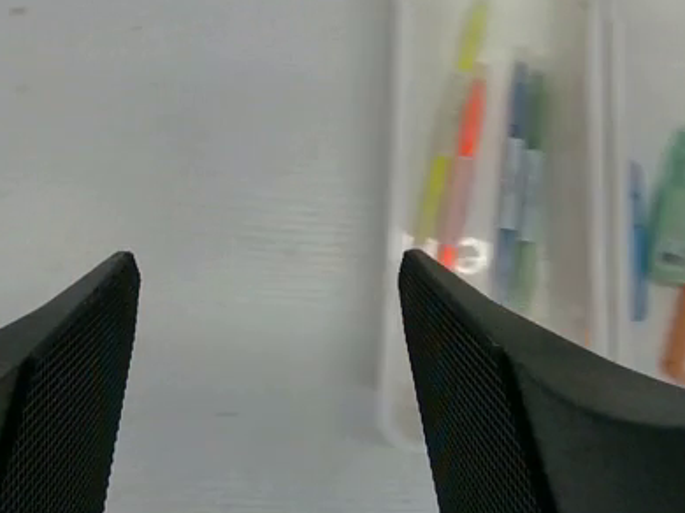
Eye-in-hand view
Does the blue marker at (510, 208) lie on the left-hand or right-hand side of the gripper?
right
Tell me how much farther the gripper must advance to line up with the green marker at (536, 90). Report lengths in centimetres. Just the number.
18.8
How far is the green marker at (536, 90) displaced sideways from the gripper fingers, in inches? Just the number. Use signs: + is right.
5.5
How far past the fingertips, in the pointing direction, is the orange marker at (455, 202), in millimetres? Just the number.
137
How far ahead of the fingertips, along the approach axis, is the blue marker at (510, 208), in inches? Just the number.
5.2
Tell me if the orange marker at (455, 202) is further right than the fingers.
Yes
